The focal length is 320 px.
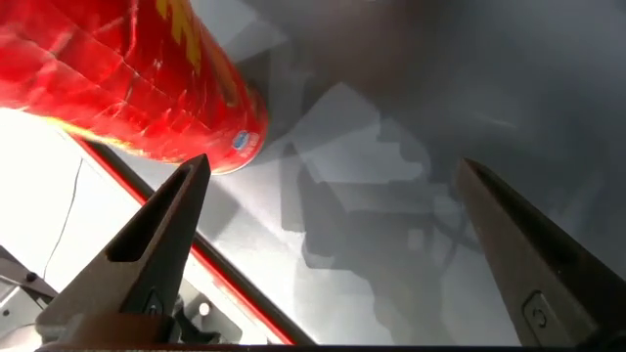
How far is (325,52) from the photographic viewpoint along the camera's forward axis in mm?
237

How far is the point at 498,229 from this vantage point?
0.303 ft

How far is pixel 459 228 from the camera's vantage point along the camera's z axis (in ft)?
0.70

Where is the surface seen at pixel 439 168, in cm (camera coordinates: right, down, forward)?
(8.8, -0.4, 21.9)

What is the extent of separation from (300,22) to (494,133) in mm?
162

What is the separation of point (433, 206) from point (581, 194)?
99mm

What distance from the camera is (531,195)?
21.3cm

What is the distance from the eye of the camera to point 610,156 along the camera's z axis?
21.4cm

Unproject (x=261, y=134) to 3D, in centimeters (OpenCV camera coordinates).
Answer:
(-3.4, -2.8, 21.8)

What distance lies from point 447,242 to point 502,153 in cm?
7.3

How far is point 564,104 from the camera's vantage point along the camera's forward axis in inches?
8.71

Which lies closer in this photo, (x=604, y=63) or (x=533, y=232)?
(x=533, y=232)

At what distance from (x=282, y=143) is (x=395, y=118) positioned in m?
0.08

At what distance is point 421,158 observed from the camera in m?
0.22

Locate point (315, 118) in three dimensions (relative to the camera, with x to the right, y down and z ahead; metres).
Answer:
(0.003, -0.040, 0.229)

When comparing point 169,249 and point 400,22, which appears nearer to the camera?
point 169,249

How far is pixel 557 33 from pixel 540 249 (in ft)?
0.75

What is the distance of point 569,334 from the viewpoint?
0.218 feet

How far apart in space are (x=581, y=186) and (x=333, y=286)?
18.0 centimetres

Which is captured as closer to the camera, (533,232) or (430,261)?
(533,232)

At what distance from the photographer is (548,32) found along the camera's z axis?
22.9 cm
